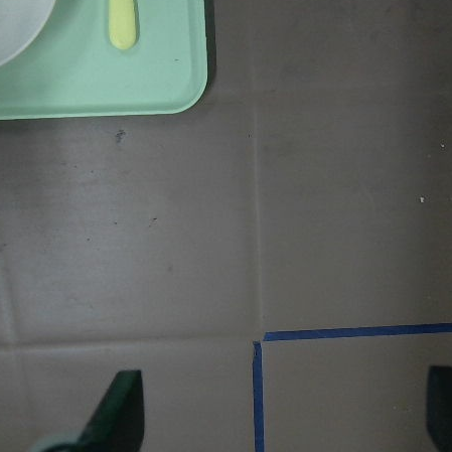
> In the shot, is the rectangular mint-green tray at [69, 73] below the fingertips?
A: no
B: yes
A
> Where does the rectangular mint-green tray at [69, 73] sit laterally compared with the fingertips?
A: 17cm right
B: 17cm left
B
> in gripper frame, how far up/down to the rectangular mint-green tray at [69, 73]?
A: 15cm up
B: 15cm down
A
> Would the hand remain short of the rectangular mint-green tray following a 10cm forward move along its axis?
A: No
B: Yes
B
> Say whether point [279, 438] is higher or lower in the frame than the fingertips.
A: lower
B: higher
A
